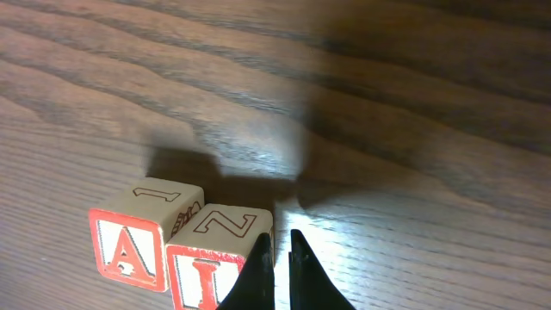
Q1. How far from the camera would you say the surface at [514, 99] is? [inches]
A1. ~3.2 in

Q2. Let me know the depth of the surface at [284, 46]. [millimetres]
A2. ~93 mm

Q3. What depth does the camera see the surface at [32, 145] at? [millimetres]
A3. ~135 mm

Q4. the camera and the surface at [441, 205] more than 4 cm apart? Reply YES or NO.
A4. YES

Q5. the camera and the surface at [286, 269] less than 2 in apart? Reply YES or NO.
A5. NO

